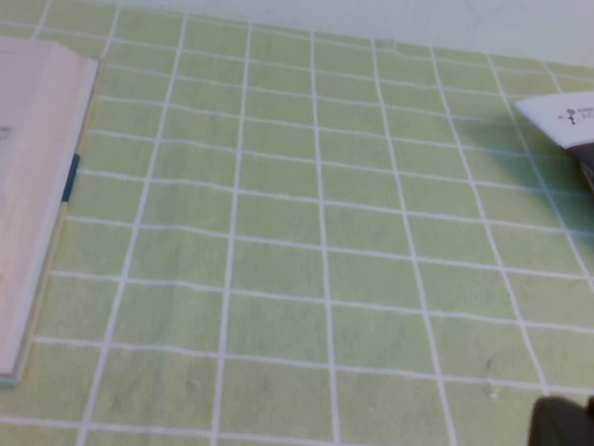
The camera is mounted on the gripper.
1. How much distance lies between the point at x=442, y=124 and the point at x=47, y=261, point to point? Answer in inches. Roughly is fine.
12 inches
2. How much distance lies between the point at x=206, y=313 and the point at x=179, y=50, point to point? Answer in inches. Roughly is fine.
10 inches
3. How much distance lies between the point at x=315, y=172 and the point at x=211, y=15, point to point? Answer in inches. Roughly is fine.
8 inches
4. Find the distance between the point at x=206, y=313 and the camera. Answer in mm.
334 millimeters
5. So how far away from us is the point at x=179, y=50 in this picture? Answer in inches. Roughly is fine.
21 inches
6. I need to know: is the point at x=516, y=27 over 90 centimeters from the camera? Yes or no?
no
